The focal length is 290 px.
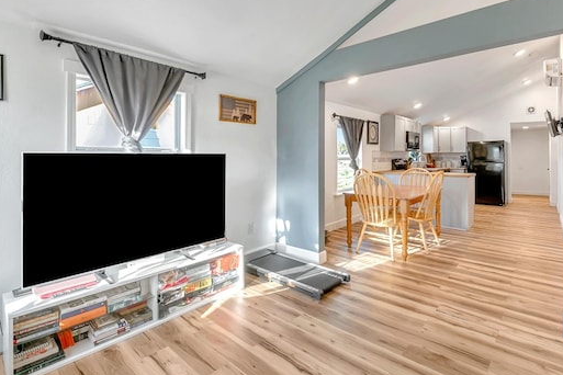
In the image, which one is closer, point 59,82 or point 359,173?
point 59,82

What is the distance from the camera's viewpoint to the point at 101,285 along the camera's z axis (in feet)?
6.48

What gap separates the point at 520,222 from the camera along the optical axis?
5.25m

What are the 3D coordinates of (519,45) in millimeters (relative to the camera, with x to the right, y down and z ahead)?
(3723, -2225, 4318)

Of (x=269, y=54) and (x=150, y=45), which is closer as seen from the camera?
(x=150, y=45)

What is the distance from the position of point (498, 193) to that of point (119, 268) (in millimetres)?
7956

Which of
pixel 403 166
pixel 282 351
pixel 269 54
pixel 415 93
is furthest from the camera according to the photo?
pixel 403 166

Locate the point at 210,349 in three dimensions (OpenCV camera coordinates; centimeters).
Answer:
(-45, 104, 196)

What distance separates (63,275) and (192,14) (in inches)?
79.4

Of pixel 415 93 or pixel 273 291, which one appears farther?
pixel 415 93

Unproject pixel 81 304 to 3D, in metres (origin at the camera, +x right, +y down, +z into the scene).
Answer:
(-1.26, 0.73, 1.94)

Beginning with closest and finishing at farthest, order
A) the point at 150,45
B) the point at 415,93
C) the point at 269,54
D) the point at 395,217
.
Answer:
the point at 150,45
the point at 269,54
the point at 395,217
the point at 415,93

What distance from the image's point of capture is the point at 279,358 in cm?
184

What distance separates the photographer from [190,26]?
2339mm

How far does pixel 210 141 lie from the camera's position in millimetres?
2996

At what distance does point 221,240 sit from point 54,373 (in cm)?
134

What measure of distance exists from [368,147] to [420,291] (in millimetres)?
3588

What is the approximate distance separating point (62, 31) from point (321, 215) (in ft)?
9.08

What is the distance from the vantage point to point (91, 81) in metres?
2.24

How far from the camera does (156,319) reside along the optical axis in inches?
88.7

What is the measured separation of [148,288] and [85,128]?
132 cm

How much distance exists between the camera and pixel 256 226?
3.51m

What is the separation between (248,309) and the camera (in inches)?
95.5
